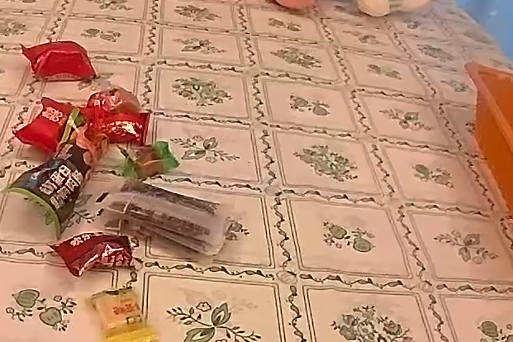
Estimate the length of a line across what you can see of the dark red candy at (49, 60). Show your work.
True span ≈ 5.5 cm
Edges: (27, 60), (89, 60)
Span in the image = 89 − 27 = 62 px
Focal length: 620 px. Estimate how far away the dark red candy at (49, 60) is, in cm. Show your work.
Depth = focal length × true span ÷ span in the image = 620 × 5.5 ÷ 62 = 55.0 cm
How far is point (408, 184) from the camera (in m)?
0.499
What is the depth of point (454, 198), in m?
0.493
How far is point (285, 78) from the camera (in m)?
0.594
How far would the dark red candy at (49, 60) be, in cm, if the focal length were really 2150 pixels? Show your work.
Depth = focal length × true span ÷ span in the image = 2150 × 5.5 ÷ 62 = 190.7 cm
